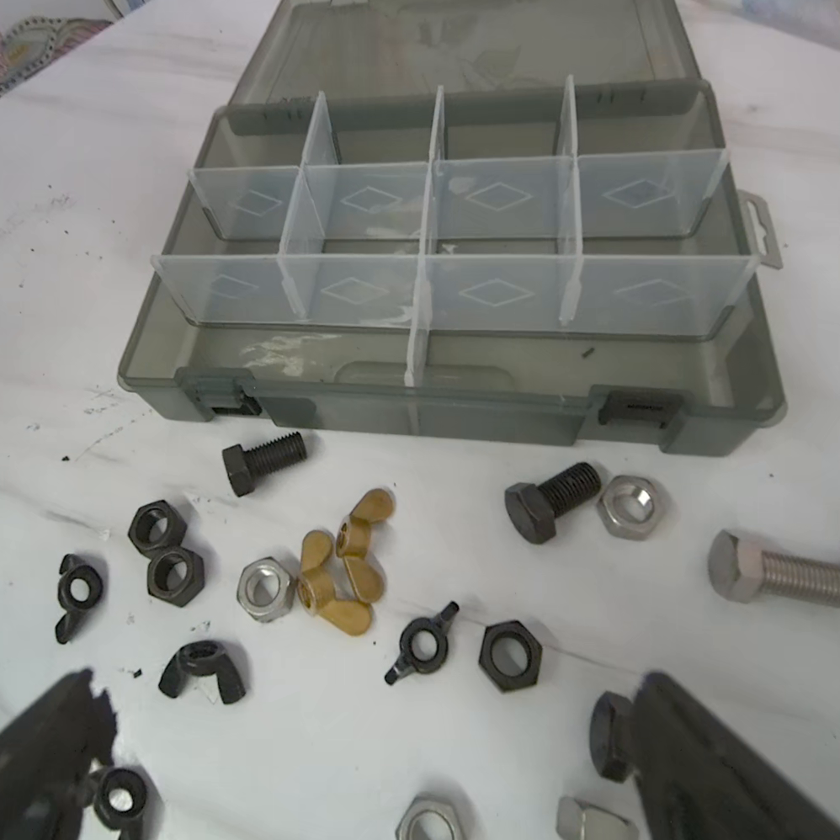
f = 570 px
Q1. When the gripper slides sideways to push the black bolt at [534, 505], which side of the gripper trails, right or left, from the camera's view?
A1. left

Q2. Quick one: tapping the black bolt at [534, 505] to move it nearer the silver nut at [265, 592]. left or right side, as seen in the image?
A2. right

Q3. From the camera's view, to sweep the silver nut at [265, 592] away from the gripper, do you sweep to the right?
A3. no

